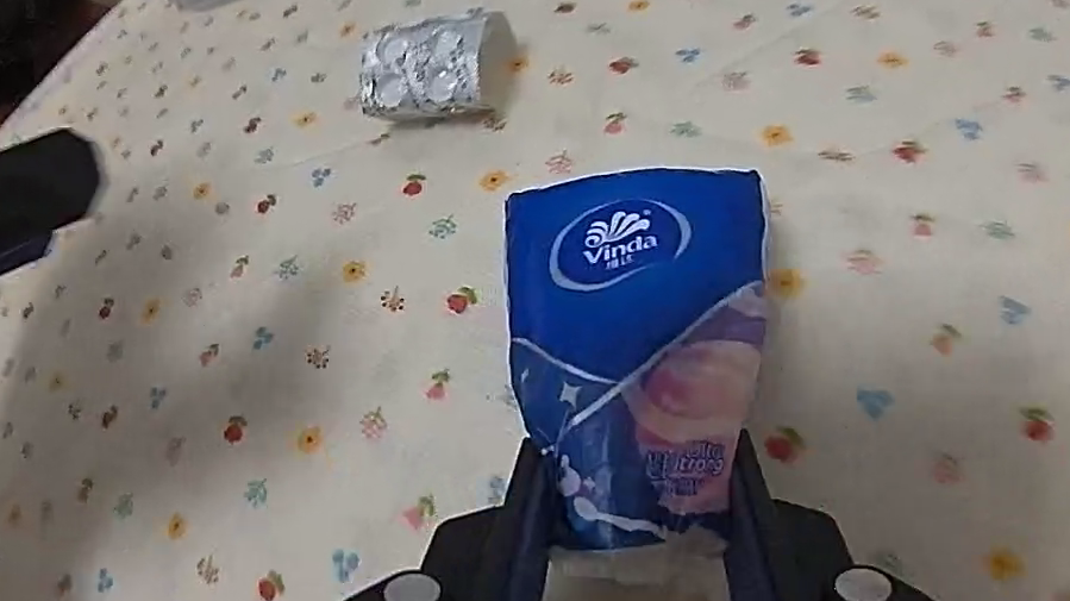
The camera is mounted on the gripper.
What width must the gripper clear to close on the soft tissue pack at (x=638, y=332)?
Answer: 4.5 cm
how far the flower-dotted tablecloth at (x=1046, y=118) from the crinkled foil blister sheet at (x=430, y=70)
Answer: 18.2 cm
From the image, estimate how long the soft tissue pack at (x=638, y=332) really is.
Answer: 6.5 cm
Which has more distance from the camera: the soft tissue pack at (x=638, y=332) or the crinkled foil blister sheet at (x=430, y=70)?
Answer: the crinkled foil blister sheet
